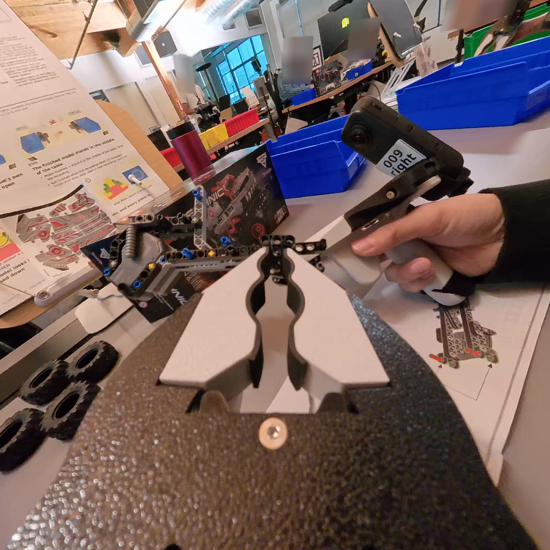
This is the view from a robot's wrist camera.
Tell me the distance between the camera and the spot at pixel x=243, y=122.
Answer: 1980 mm
Distance of the spot at pixel x=499, y=458 from the lens?
Answer: 122 mm
Checking: how far is the spot at pixel x=53, y=36 from my camera right now?
Answer: 4356 mm
Looking at this photo, what's the depth of the spot at pixel x=414, y=28?
Answer: 914 mm
i need the depth for the spot at pixel x=532, y=257
Answer: 179 mm
farther from camera: the spot at pixel x=522, y=426 or the spot at pixel x=33, y=461?
Answer: the spot at pixel x=33, y=461
Any idea how far the spot at pixel x=499, y=458 is from the spot at pixel x=522, y=426?
Answer: 37 mm
